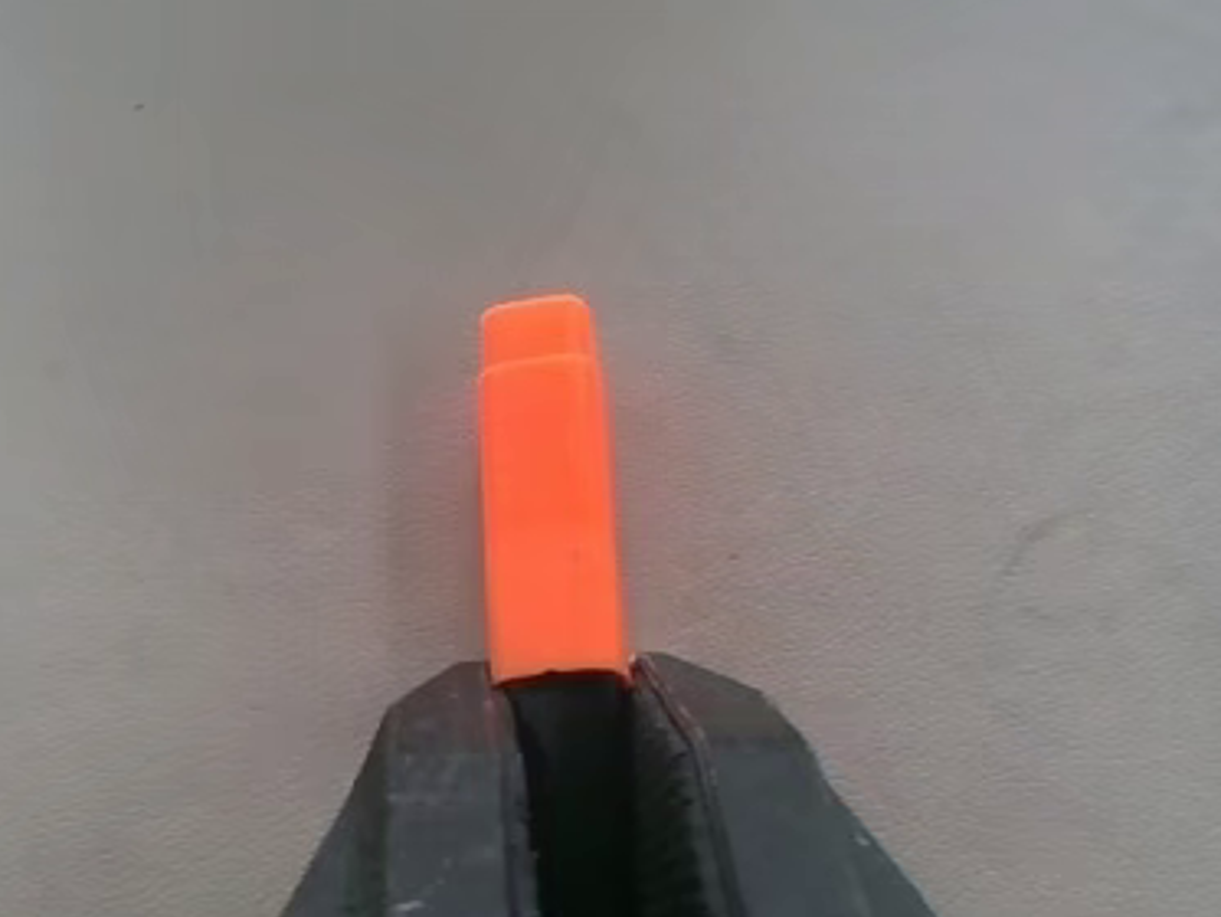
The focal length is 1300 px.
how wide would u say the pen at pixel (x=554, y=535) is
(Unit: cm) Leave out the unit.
1.0
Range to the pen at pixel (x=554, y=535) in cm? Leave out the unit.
9.6
